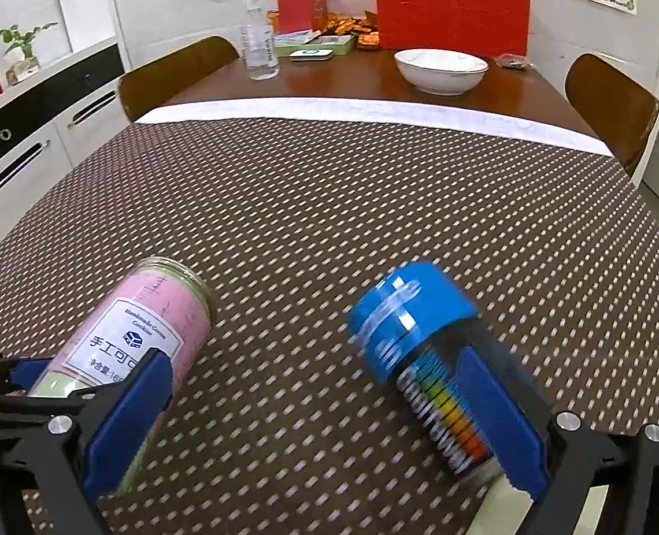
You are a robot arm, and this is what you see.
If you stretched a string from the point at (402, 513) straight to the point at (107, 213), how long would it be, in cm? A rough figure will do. 42 centimetres
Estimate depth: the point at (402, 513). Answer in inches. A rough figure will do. 6 inches
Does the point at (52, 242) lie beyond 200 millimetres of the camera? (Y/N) Y
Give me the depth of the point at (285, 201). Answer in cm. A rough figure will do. 35 centimetres
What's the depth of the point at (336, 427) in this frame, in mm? 196 millimetres
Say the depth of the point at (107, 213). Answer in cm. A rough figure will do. 36 centimetres
